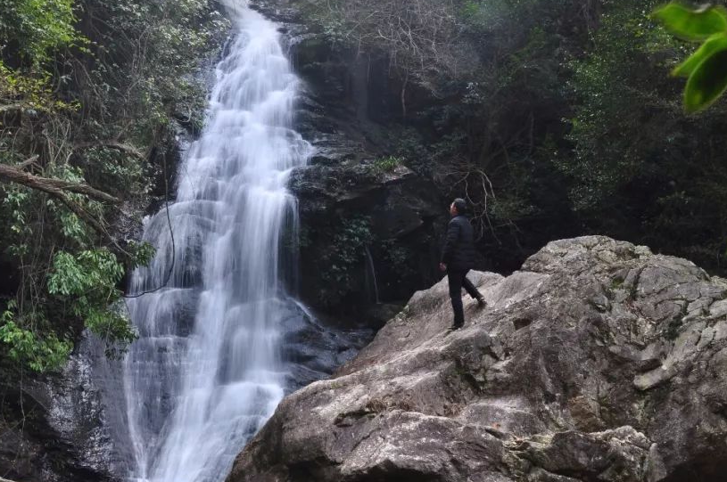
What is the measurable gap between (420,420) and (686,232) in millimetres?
9227

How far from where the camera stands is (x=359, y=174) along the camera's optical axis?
16877 mm

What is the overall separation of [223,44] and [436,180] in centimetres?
816

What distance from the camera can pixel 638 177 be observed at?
1457 cm

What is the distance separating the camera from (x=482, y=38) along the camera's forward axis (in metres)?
18.2

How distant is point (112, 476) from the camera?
11524 mm

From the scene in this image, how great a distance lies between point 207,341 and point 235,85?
326 inches

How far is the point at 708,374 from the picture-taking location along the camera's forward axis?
6820 mm

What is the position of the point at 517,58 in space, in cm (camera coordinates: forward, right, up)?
(1679, 370, 437)

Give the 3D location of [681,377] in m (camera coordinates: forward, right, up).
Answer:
(6.91, 3.22, -1.38)

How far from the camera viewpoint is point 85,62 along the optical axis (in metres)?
14.1

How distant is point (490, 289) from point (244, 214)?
8.08 m

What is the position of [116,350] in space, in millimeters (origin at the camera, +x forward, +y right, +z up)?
(13086, -4532, -2024)

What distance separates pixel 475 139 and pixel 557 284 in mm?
10692

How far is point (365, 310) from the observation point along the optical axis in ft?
54.5

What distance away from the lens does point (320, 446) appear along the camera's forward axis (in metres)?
6.94

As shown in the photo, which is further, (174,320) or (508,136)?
(508,136)

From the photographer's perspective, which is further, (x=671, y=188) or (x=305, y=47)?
(x=305, y=47)

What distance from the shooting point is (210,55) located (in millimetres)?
20536

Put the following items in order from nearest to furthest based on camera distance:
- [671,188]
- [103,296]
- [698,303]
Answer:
[698,303] < [103,296] < [671,188]

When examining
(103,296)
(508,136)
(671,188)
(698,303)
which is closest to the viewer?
(698,303)

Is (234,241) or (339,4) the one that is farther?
(339,4)

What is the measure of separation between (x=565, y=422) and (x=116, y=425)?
8.38 metres
